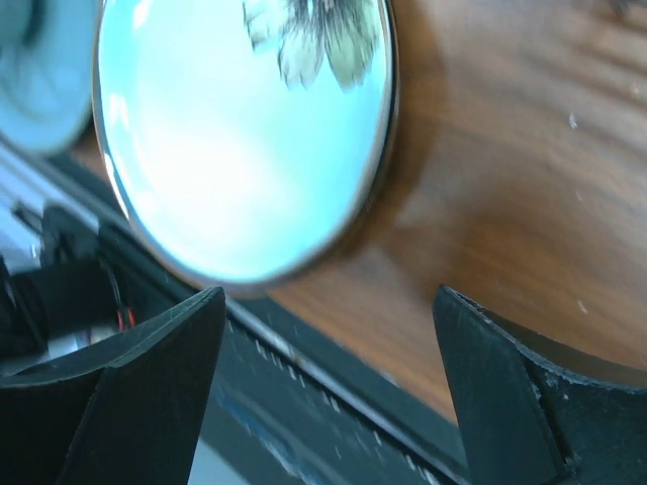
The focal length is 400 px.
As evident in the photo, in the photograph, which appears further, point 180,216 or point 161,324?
point 180,216

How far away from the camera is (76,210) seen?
0.354 metres

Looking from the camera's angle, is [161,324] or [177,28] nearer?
[161,324]

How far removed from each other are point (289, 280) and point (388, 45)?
119 mm

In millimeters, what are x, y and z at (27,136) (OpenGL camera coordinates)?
(-263, 97, -339)

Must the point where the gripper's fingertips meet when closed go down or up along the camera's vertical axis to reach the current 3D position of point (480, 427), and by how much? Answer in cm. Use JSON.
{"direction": "down", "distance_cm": 3.0}

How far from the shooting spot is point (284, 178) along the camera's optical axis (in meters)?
0.209

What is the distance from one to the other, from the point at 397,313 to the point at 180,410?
0.133 m

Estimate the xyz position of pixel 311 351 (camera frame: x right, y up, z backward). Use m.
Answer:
(-0.013, -0.065, -0.254)

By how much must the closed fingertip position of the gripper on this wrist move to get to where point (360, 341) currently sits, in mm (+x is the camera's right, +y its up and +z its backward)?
(18, -36, -82)

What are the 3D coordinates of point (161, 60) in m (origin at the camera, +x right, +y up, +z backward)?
(-0.101, 0.112, -0.234)

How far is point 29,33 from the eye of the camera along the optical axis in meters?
0.326

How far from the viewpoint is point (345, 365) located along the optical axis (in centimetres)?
24.2

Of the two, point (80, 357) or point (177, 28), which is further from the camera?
point (177, 28)

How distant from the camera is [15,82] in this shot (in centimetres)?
34.5

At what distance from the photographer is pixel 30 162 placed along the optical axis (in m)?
0.380

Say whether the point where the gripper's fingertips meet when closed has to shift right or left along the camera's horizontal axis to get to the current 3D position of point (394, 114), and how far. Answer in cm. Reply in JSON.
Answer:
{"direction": "right", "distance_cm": 2.7}

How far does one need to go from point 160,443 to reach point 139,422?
0.014 metres

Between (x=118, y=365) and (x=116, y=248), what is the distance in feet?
0.940

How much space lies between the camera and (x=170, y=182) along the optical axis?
0.248 m

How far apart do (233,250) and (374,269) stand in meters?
0.080

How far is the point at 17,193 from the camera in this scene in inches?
15.87

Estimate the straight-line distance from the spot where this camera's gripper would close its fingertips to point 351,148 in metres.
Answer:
0.068

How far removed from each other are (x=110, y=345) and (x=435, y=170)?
0.155 m

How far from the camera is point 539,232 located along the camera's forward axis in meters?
0.174

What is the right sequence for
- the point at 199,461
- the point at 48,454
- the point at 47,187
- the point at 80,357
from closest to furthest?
the point at 48,454
the point at 80,357
the point at 199,461
the point at 47,187

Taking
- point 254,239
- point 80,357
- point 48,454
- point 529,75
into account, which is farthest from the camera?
point 254,239
